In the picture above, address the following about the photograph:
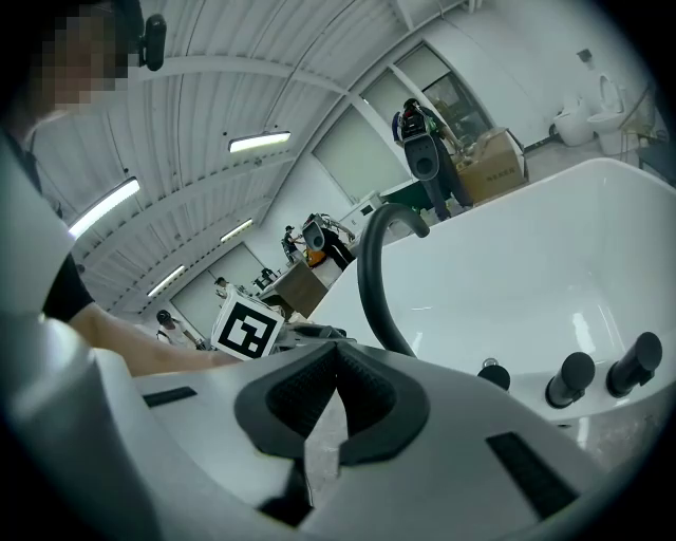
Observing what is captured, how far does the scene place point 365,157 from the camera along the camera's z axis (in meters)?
2.916

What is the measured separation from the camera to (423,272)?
807 millimetres

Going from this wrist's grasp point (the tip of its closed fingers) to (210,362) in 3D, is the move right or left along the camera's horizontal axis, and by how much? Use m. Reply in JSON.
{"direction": "left", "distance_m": 0.175}

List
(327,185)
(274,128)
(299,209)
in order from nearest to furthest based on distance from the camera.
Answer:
(274,128), (327,185), (299,209)

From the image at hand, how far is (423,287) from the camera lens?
838 mm

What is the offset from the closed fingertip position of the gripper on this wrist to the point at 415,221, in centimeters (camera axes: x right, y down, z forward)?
(12.0, -12.3, 11.7)

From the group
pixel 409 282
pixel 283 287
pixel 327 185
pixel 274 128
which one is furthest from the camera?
pixel 327 185

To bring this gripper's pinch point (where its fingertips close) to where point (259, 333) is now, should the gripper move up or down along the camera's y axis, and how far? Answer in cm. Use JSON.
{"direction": "down", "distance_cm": 2.3}

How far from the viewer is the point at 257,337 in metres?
0.164

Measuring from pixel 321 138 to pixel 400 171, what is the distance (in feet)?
6.176

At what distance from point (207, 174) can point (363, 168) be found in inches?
115.87

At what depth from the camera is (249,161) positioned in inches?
97.94

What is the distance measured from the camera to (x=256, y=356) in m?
0.160

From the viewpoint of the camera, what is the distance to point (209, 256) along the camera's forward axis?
415.5 cm

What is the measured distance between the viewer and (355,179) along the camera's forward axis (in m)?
3.311

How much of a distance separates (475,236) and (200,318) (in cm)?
608.4

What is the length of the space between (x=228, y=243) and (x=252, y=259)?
944 millimetres

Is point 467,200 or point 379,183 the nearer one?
point 467,200

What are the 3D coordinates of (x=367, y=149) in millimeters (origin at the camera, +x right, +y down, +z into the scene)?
(529, -2390, 2789)

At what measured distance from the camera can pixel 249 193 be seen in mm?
3637

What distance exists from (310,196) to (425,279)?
4018 millimetres

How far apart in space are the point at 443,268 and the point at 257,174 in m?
4.054

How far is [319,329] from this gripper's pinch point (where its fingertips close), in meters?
0.160

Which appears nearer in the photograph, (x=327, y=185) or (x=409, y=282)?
(x=409, y=282)

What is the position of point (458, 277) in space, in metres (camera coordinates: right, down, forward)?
(0.584, 0.048, 0.689)

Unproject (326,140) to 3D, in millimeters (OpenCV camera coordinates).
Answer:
(-308, -2821, 2984)
